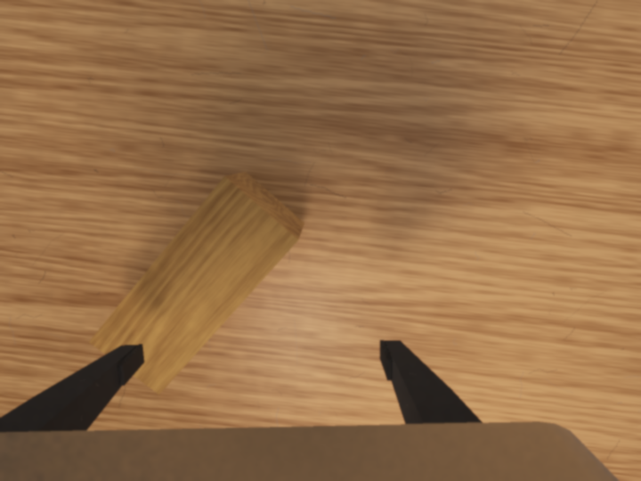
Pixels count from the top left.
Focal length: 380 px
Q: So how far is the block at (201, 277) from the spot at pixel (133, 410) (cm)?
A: 13.1 cm.
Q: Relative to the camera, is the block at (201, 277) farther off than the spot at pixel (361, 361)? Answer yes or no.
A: No.
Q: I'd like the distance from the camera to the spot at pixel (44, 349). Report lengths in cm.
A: 23.9 cm.
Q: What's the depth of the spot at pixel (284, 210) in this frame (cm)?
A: 20.4 cm.
